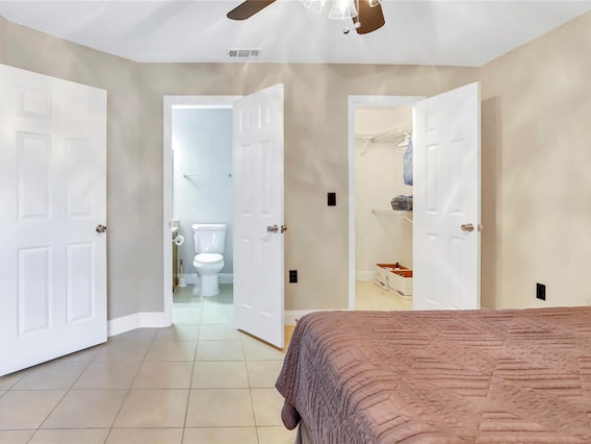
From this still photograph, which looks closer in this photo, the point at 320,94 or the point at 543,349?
the point at 543,349

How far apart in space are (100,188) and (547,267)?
11.2 feet

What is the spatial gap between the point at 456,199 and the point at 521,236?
58 centimetres

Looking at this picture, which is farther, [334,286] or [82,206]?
[334,286]

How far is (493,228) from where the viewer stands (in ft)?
10.4

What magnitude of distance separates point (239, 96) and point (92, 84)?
118 centimetres

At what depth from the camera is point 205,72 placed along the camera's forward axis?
329 cm

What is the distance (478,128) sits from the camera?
275cm

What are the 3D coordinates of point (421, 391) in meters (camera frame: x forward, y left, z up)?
(0.85, -0.29, -0.39)

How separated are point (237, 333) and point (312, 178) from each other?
4.95 ft

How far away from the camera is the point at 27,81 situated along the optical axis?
2.52m

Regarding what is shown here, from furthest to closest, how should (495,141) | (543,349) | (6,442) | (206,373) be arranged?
(495,141) → (206,373) → (6,442) → (543,349)

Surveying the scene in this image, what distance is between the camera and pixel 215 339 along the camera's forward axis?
3.06 metres

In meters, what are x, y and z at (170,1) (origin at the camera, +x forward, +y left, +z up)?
(2.31, 0.78, 1.37)

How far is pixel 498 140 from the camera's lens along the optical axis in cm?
308

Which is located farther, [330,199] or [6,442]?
[330,199]

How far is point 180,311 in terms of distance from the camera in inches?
152

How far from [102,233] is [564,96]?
353 cm

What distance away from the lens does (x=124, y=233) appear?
320 centimetres

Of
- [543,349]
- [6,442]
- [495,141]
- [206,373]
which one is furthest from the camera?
[495,141]

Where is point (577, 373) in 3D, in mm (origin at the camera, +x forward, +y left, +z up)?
(937, -724, -388)

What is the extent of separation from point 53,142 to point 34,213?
0.52 m

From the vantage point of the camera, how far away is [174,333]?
3191mm
